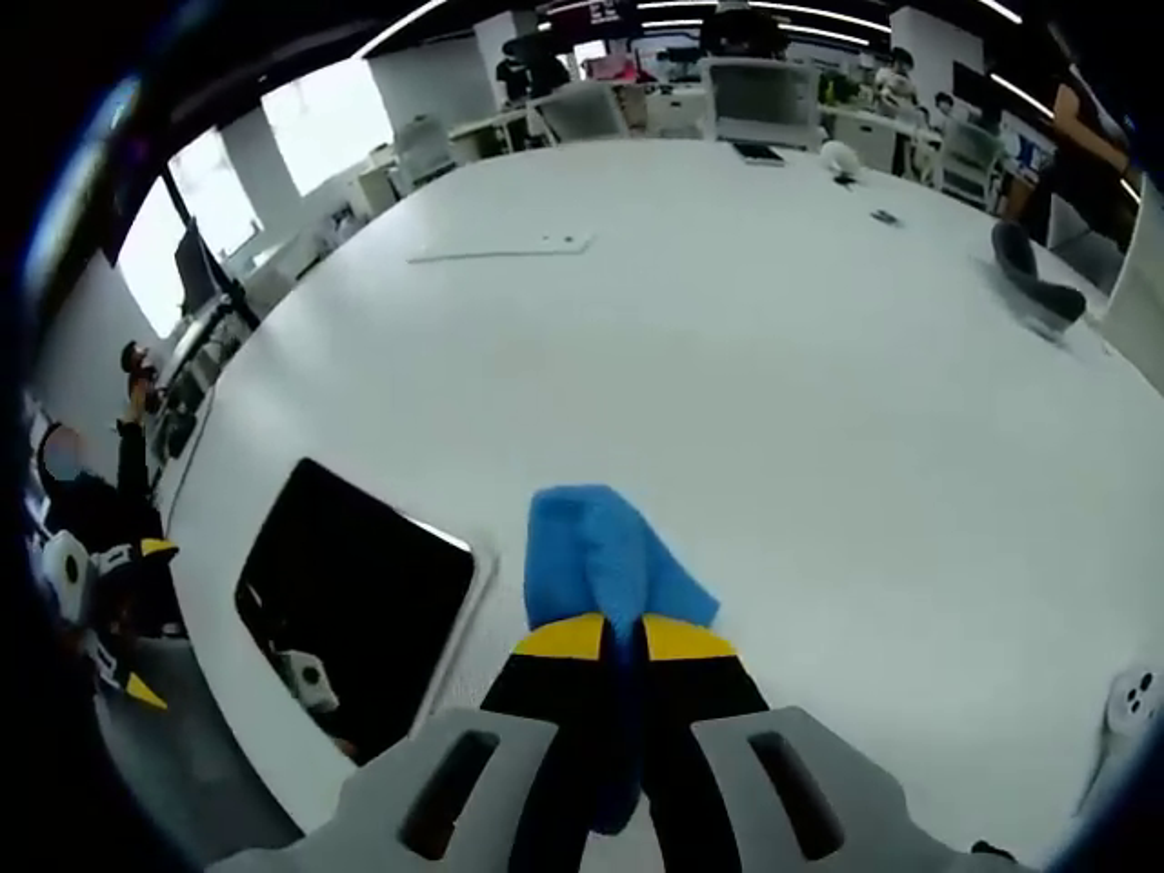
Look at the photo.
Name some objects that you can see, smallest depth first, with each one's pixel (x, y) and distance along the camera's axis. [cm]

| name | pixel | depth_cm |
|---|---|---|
| white round object | [835, 155] | 45.5 |
| black smartphone | [753, 153] | 52.6 |
| gray office chair | [422, 146] | 244.3 |

